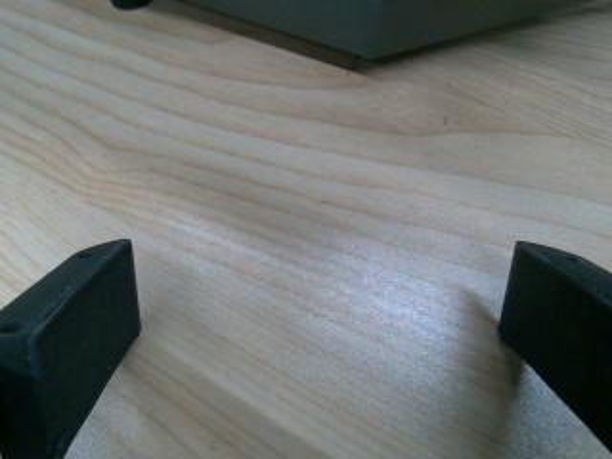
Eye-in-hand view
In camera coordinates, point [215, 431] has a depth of 72mm.
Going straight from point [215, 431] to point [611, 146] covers 112mm.
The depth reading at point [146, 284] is 85mm.
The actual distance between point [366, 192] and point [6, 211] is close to 86mm.
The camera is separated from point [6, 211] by 95mm.
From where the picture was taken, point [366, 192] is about 97mm away.
